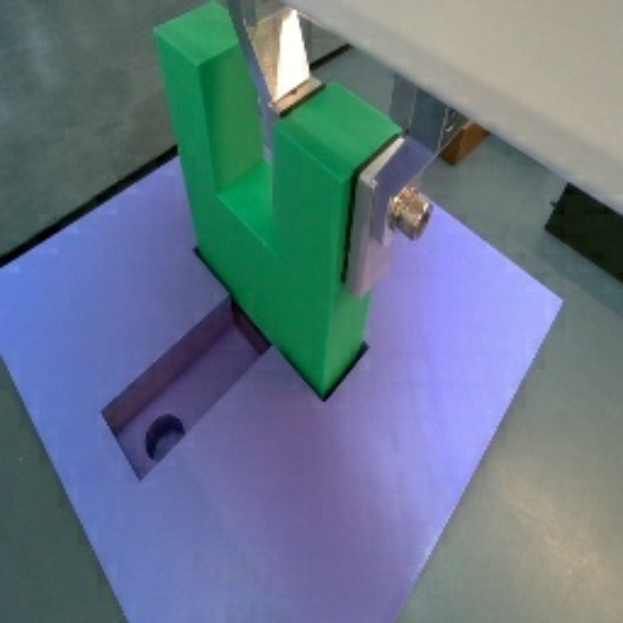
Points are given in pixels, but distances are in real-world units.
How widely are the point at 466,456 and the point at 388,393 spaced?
0.039 metres

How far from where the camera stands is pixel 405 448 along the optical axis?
0.168 m

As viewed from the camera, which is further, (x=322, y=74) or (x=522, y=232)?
(x=322, y=74)

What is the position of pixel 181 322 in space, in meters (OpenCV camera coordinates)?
(-0.063, 0.003, 0.196)

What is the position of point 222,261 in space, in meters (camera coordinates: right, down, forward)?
(-0.043, -0.021, 0.200)

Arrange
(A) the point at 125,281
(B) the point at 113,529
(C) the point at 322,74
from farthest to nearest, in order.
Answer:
(C) the point at 322,74 > (A) the point at 125,281 > (B) the point at 113,529

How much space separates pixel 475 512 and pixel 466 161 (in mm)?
252

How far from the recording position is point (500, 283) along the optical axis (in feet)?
0.708

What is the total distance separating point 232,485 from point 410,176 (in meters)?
0.114

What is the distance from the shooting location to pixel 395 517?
0.506ft

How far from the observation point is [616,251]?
0.946 ft

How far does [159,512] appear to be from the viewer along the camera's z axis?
152mm

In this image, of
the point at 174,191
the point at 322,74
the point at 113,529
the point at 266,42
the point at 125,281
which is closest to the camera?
the point at 266,42

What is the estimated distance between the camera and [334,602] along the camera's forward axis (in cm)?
13.9

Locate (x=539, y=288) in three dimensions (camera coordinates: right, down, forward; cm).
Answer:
(13.4, -1.1, 21.5)

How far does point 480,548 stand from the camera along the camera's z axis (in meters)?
0.200

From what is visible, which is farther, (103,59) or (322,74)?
(322,74)

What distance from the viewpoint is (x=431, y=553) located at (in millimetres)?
198

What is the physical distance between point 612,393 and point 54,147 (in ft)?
1.374

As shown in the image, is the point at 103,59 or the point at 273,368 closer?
the point at 273,368

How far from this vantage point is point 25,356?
0.599 feet

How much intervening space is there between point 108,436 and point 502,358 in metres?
0.189

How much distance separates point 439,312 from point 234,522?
12.9 cm
